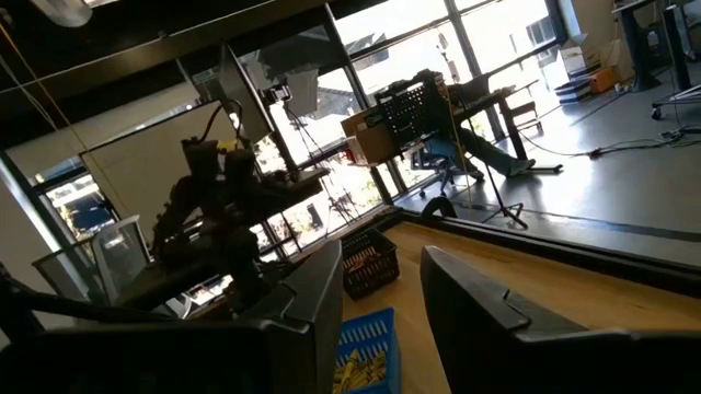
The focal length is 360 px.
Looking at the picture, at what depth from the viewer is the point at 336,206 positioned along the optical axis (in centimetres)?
356.7

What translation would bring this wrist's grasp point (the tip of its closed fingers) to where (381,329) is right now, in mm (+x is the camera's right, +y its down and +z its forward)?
(18, 126, 282)

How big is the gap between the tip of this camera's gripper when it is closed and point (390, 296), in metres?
0.444

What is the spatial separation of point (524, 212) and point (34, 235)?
3926mm

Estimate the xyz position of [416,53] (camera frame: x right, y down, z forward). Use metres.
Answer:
(0.686, -1.638, 4.012)

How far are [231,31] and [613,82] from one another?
4278 mm

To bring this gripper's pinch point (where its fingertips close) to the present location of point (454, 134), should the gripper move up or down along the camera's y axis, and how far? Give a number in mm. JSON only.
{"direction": "up", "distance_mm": 489}

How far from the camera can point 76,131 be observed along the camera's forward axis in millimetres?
3085

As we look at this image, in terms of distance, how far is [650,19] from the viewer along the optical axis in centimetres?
369.8

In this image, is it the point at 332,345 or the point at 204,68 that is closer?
the point at 332,345

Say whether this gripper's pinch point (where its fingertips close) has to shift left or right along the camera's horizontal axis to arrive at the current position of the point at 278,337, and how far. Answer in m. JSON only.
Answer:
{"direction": "left", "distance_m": 0.019}

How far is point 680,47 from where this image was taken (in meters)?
3.056

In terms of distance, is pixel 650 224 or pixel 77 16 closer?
pixel 650 224

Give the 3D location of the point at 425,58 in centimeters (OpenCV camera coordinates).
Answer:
(79.1, -158.9, 404.2)

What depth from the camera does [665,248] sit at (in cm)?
156.8

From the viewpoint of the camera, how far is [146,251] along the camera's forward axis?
202.3 centimetres

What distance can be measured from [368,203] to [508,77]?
2.427 metres

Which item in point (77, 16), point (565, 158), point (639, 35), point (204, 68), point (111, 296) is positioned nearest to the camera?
point (111, 296)

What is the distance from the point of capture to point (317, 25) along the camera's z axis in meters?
3.707

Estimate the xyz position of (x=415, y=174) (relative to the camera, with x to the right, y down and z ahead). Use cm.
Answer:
(63.2, -25.1, 378.2)

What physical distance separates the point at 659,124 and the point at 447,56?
2.177 metres

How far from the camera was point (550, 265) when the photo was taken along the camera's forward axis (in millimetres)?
433

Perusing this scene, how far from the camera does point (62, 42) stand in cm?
289.3

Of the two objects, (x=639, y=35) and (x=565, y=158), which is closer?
(x=565, y=158)

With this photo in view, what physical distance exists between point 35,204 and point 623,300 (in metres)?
4.071

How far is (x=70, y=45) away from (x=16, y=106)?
65.8 centimetres

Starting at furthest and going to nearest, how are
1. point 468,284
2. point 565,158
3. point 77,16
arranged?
point 565,158, point 77,16, point 468,284
